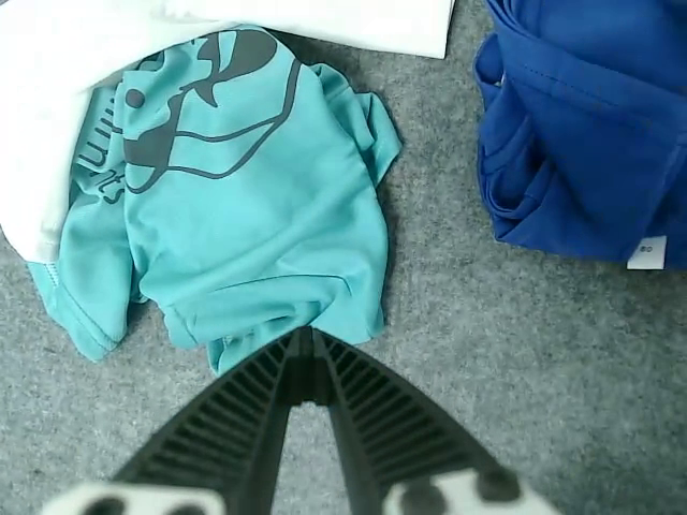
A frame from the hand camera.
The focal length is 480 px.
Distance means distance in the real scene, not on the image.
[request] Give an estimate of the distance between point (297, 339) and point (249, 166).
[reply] 137mm.
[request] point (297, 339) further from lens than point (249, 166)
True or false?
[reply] False.
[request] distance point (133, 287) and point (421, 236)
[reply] 167mm.
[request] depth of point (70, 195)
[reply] 264mm.
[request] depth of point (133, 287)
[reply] 281mm.
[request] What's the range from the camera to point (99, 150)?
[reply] 262mm.
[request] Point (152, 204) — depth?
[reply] 261mm.
